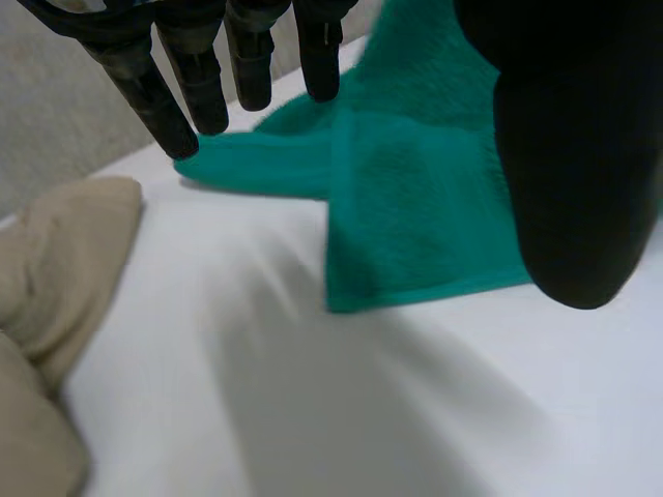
> From the camera, how far is the spot at pixel (x=330, y=451)?
a) 6.2 cm
b) 27.9 cm
c) 16.9 cm
d) 10.2 cm
c
> Which is the more distant of the spot at pixel (x=139, y=177) and the spot at pixel (x=320, y=380)?
a) the spot at pixel (x=139, y=177)
b) the spot at pixel (x=320, y=380)
a
> What is the distance between the camera and the spot at pixel (x=123, y=398)?
a) 42.4 cm
b) 5.6 cm
c) 21.6 cm
d) 11.0 cm
c
> Could you check if the spot at pixel (x=382, y=317) is closer to the camera than 33 cm?
a) Yes
b) No
a
> please estimate depth for the spot at pixel (x=29, y=461)
a) 10.1 cm
b) 16.9 cm
b
> What distance is the spot at pixel (x=629, y=334) from the camera at?
a) 8.0 cm
b) 17.1 cm
b
